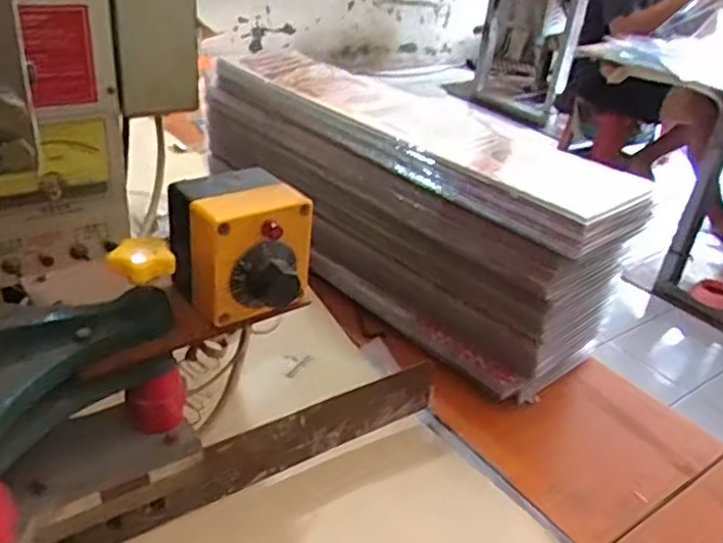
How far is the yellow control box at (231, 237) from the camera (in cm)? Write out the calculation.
Edge pixels: (241, 169), (241, 322)
Actual size: about 9.9 cm
Apparent size = 322 - 169 = 153 px
Focal length: about 650 px
Depth = focal length * actual size / apparent size = 650 * 9.9 / 153 = 42.1 cm
